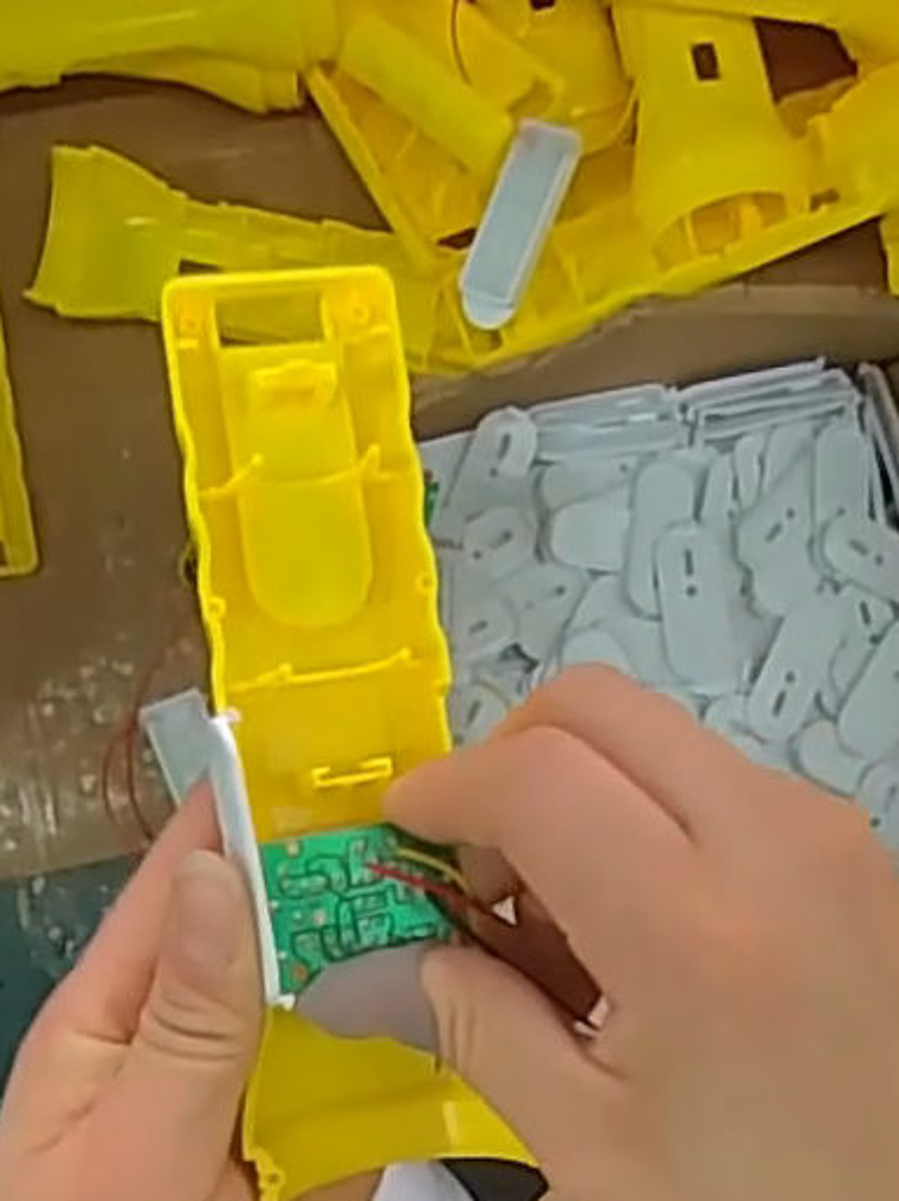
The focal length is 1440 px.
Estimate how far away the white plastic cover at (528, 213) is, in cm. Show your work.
Edge pixels: (557, 124), (474, 327)
Physical size ≈ 6.5 cm
Size in pixels = √((557 - 474)² + (327 - 124)²) = 219 px
Distance = focal length · physical size / size in pixels = 1440 · 6.5 / 219 = 42.7 cm
